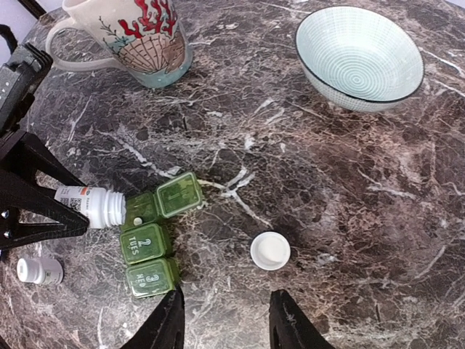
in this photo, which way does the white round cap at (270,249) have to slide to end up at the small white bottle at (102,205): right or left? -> left
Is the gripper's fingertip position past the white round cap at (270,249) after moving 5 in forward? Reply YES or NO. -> YES.
